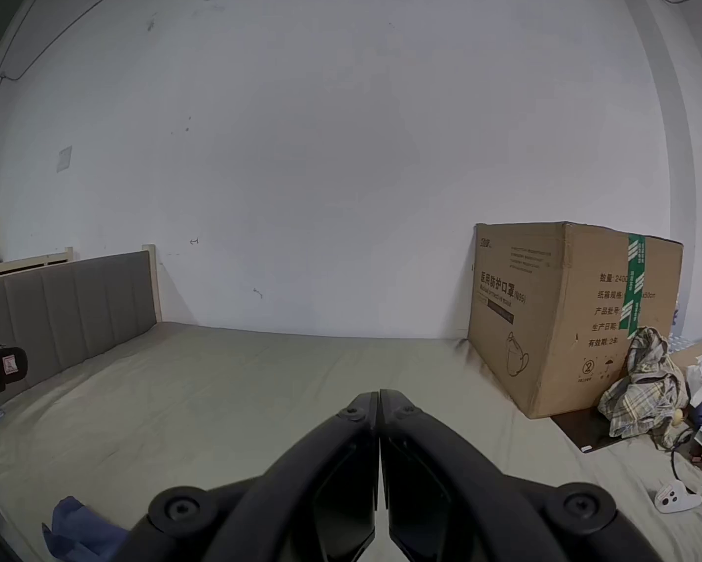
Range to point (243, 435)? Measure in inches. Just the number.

21.6

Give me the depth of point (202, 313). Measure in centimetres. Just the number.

125.1

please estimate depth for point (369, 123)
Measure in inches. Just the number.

40.7

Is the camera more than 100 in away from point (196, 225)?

No.

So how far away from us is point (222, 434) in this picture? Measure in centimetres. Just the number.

54.0

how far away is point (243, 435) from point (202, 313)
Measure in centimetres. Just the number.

86.7

